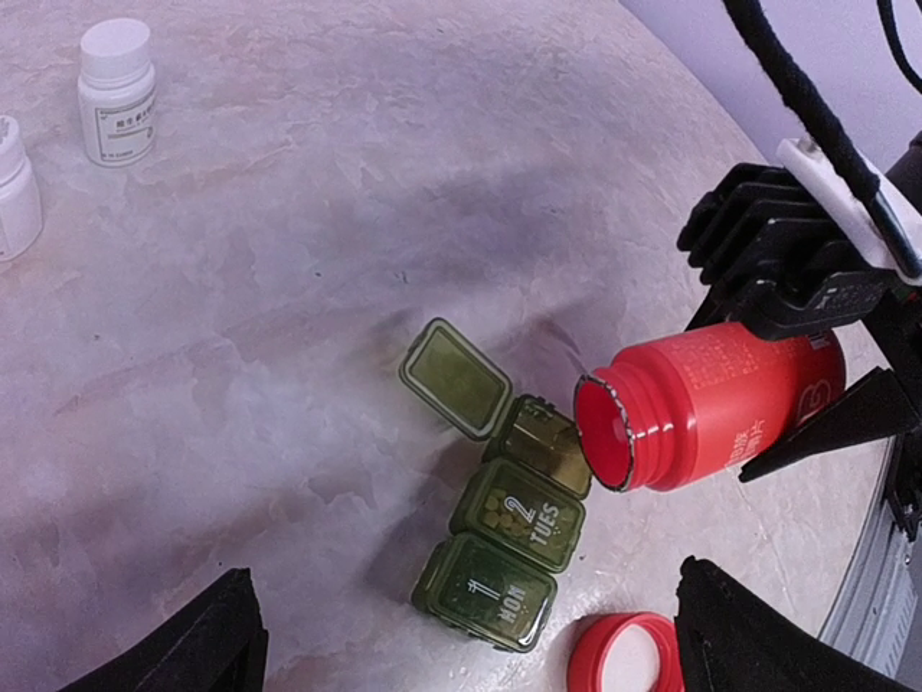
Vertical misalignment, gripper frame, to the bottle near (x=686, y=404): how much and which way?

Up by 0.3 in.

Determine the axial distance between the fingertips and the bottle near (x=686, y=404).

~2.3 in.

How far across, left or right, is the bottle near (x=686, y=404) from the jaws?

Right by 2.6 in.

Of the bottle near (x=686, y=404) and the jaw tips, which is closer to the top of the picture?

The bottle near (x=686, y=404).

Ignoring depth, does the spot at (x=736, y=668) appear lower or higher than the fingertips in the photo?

Lower.

